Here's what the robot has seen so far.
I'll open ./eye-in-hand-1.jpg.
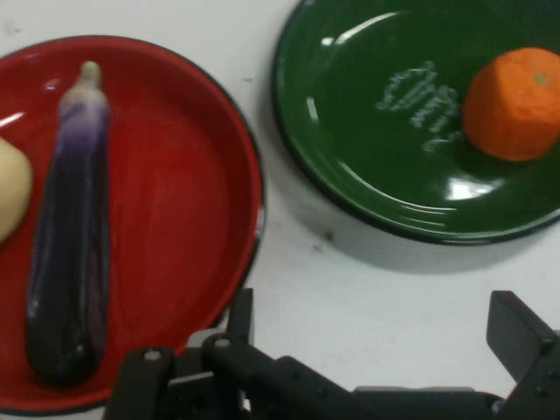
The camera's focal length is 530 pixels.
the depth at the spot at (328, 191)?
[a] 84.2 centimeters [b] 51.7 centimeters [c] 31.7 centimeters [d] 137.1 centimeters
c

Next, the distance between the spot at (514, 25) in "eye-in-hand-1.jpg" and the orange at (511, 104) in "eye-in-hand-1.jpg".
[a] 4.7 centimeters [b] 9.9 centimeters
b

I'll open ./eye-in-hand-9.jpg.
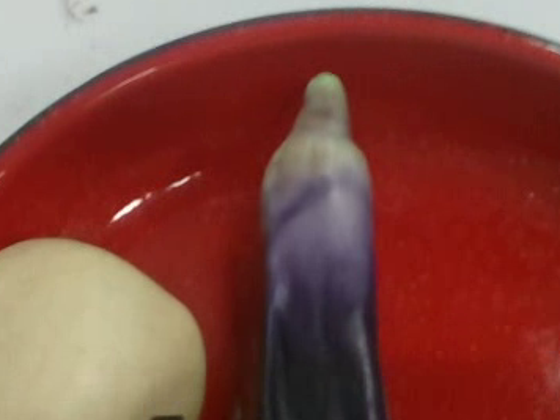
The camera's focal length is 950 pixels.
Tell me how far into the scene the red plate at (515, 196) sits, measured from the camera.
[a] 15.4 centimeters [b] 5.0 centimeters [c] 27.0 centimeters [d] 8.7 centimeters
c

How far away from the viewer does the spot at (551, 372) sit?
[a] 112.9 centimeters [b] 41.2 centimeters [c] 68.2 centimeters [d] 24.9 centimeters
d

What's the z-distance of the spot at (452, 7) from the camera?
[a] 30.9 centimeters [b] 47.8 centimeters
a

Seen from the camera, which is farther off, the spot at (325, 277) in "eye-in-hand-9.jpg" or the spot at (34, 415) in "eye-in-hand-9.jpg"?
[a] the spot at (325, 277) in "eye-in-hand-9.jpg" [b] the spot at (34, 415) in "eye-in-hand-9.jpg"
a

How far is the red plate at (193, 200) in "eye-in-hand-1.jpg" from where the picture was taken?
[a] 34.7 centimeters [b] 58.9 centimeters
a

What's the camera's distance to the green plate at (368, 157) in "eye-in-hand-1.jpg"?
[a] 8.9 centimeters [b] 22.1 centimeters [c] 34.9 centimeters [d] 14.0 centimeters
c

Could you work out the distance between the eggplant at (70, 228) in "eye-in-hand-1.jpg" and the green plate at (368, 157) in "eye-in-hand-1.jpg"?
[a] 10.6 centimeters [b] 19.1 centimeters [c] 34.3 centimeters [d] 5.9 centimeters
b

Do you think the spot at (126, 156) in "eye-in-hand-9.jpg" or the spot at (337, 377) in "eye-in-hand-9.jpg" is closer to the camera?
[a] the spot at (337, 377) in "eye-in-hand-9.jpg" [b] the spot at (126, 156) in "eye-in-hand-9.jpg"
a

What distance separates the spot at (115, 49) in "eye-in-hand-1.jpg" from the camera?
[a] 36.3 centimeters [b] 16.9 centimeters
a

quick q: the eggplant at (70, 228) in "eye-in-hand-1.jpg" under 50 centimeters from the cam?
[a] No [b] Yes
b

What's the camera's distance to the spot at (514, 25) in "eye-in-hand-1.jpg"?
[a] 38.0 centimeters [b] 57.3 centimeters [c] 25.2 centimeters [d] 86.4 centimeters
a

